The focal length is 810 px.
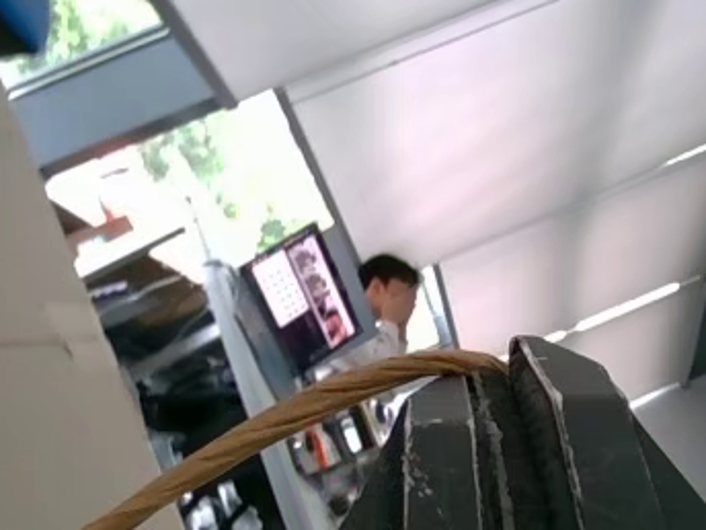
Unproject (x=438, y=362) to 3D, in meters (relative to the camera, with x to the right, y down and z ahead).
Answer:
(0.010, 0.012, 0.098)

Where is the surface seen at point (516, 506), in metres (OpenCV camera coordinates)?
(0.014, 0.021, 0.068)

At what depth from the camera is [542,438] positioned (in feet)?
0.238

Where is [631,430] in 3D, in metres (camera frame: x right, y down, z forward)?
(0.025, 0.015, 0.071)

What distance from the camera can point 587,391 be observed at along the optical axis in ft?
0.249

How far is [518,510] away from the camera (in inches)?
2.65

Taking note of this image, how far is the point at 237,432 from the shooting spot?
109 mm

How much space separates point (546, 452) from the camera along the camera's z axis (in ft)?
0.230

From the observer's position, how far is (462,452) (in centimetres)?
7.2

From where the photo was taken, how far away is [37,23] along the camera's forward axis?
537 mm

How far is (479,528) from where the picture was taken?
0.063 meters

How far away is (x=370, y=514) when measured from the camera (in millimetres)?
68
